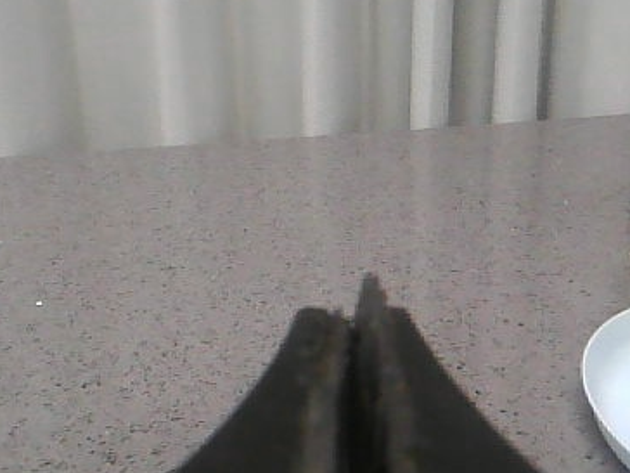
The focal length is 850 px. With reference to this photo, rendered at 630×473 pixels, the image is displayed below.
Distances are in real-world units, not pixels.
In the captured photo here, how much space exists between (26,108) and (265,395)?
734 mm

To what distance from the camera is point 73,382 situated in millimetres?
458

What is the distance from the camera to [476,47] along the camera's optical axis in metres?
0.81

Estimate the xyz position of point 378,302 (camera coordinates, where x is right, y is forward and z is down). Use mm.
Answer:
(9, 127, 10)

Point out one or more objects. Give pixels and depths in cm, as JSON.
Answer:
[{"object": "grey stone table", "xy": [61, 302], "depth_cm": 53.5}]

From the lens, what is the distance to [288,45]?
0.78m

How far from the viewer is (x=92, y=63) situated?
769 millimetres

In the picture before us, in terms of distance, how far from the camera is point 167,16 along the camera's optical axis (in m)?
0.74

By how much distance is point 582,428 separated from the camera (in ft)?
1.32

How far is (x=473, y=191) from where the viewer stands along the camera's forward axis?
671 millimetres

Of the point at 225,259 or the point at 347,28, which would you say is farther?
the point at 347,28

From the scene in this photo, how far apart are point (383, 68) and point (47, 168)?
32.0 cm

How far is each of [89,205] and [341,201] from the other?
19.7cm

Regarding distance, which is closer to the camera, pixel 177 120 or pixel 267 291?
pixel 267 291

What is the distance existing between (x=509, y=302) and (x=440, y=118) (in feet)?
1.14

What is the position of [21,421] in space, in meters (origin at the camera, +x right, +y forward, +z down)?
(-0.142, 0.429, 0.089)

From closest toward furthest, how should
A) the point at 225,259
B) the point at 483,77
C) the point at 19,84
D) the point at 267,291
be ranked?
the point at 267,291 < the point at 225,259 < the point at 19,84 < the point at 483,77

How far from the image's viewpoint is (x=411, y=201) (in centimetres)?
65.8
